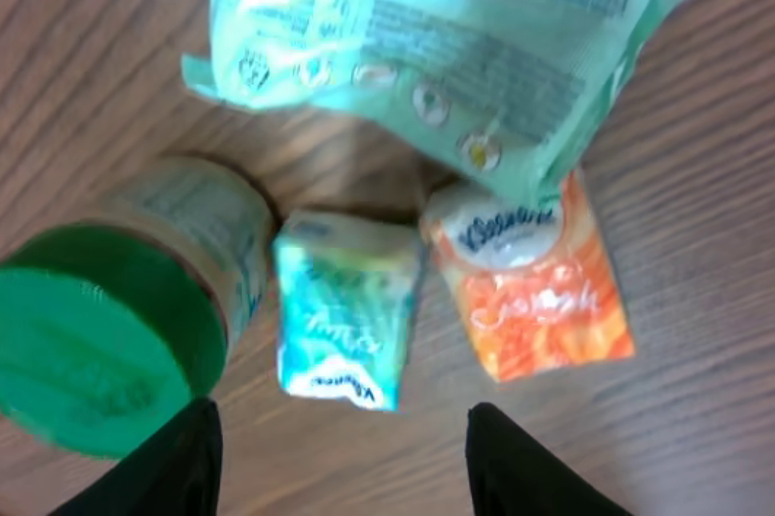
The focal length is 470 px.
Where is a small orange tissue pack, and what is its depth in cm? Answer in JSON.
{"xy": [535, 289], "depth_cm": 14.9}
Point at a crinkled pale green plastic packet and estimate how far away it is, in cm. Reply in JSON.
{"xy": [449, 64], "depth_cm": 12.5}
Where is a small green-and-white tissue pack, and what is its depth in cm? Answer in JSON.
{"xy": [343, 319], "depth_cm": 16.4}
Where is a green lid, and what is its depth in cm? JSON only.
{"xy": [98, 341], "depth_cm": 11.5}
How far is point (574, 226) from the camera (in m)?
0.137
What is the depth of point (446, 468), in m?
0.242
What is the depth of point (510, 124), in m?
0.122
